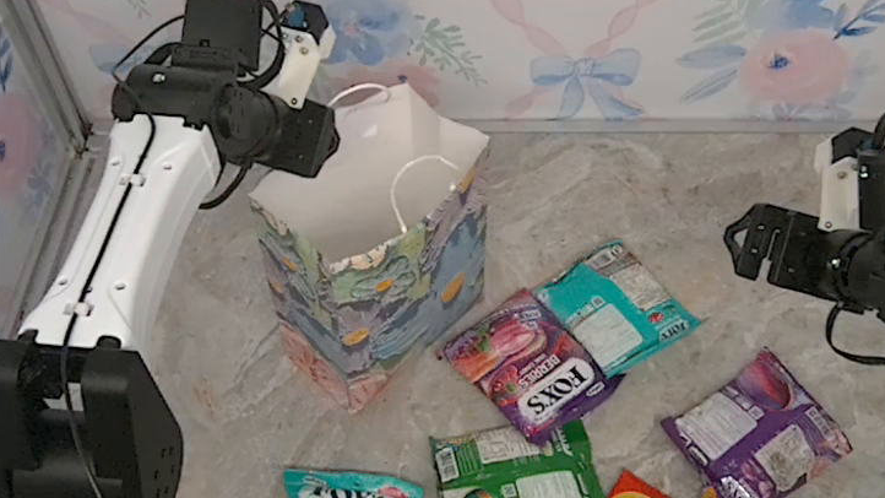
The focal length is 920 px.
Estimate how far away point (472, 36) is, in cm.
117.0
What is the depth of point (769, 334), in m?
1.03
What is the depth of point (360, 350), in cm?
87.4
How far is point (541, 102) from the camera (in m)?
1.25
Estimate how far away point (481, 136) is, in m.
0.86
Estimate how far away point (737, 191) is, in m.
1.17
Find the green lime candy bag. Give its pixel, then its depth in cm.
(500, 487), 87.9 cm
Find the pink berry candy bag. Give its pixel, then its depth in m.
(520, 358), 0.977 m
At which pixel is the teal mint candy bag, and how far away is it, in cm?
(615, 304), 102.4 cm
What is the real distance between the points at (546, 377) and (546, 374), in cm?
0.3
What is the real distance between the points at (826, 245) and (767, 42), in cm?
49.4
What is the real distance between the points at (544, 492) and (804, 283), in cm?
31.2
